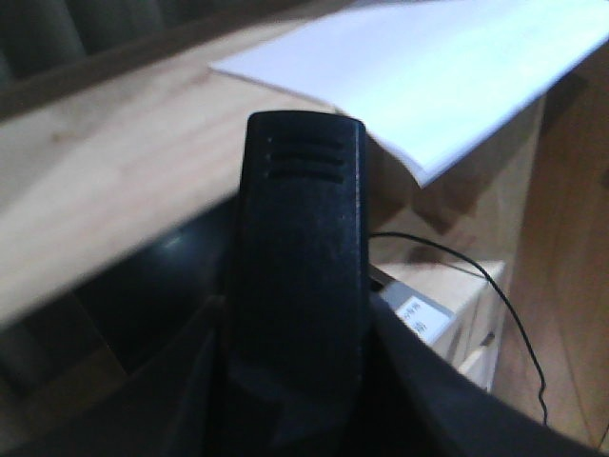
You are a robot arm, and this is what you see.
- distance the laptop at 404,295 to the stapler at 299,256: 513 mm
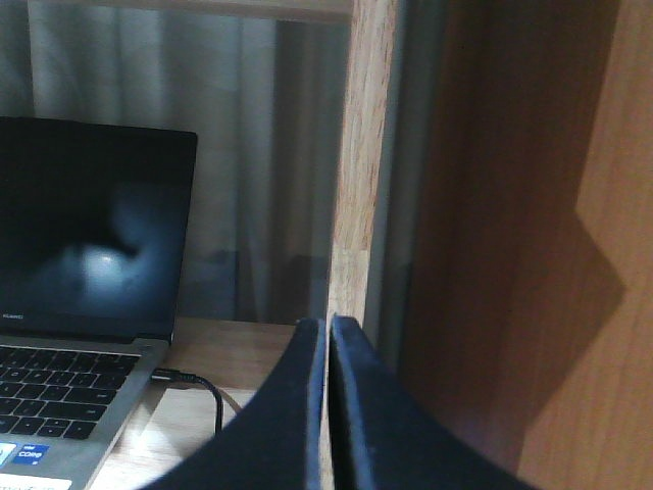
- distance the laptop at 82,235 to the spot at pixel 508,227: 416 mm
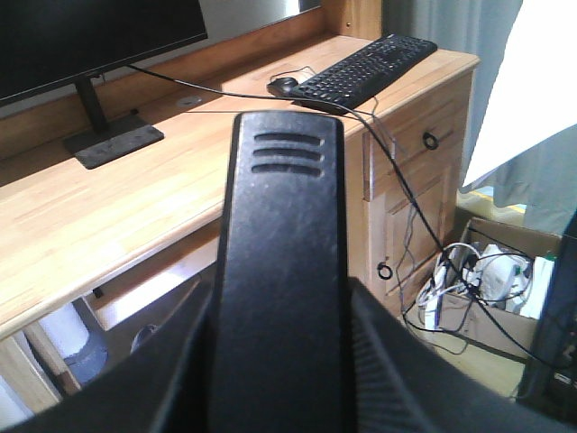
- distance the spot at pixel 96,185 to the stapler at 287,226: 804 mm
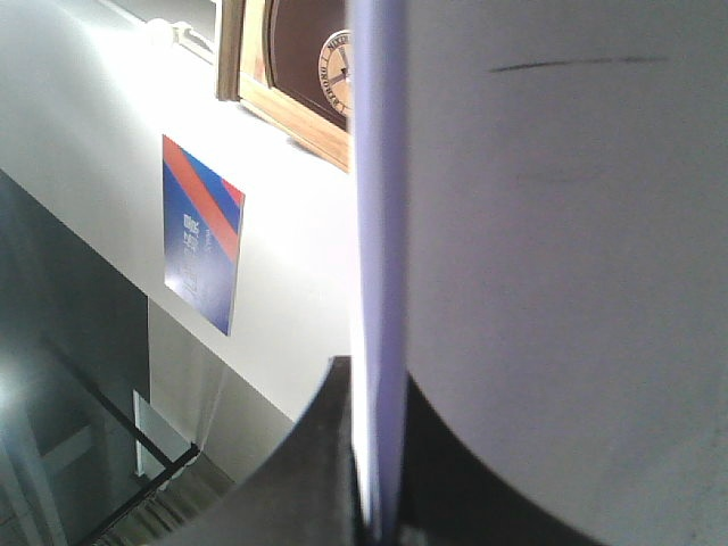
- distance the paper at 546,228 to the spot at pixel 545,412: 95 mm
